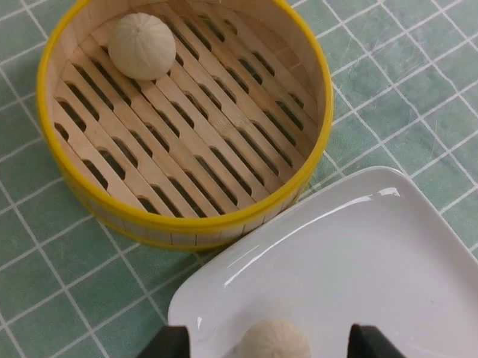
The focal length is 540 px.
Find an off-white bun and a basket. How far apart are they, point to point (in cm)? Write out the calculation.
Off-white bun: at (274, 346), depth ≈ 37.7 cm
Basket: at (188, 149), depth ≈ 43.6 cm
Difference in the image plane ≈ 16.0 cm
Depth difference = 43.6 − 37.7 = 5.9 cm
Distance = √(difference in the image plane² + depth difference²) = √(16.0² + 5.9²) = 17.1 cm
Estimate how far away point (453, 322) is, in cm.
43.6
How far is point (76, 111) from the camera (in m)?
0.43
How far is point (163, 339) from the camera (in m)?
0.11
